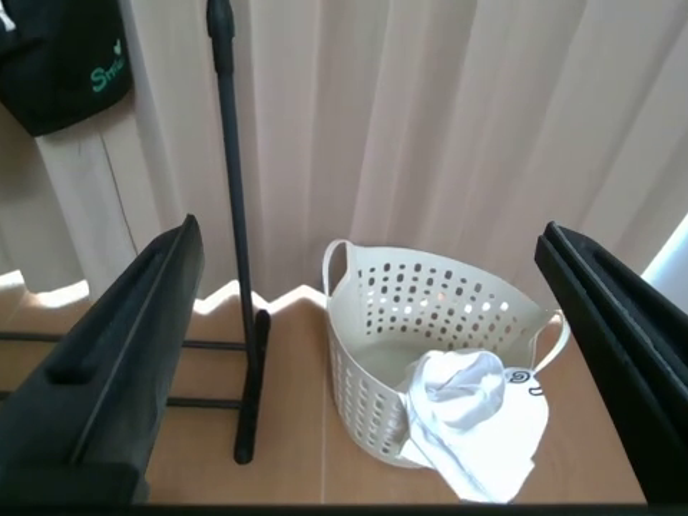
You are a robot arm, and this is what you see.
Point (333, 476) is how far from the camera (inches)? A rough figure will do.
39 in

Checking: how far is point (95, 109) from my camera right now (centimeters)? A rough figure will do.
82 cm

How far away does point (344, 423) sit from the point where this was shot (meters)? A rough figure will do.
1.03 m

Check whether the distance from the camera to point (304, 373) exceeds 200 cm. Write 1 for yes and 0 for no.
0

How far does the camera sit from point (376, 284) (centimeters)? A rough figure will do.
110 cm

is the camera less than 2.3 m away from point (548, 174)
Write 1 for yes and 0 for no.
1

